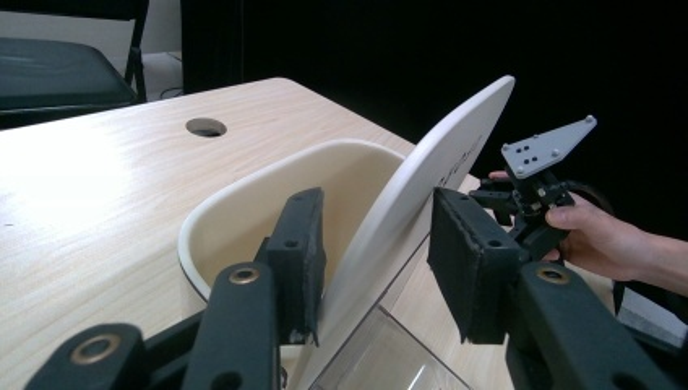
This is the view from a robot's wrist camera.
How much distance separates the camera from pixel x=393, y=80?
102.3 centimeters.
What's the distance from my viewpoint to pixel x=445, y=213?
9.3 centimeters.
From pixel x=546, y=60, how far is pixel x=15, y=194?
94.4 centimeters.
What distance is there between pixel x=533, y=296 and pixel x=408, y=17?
100.7 centimeters.
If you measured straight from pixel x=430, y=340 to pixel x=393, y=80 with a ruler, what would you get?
86.4 centimeters.
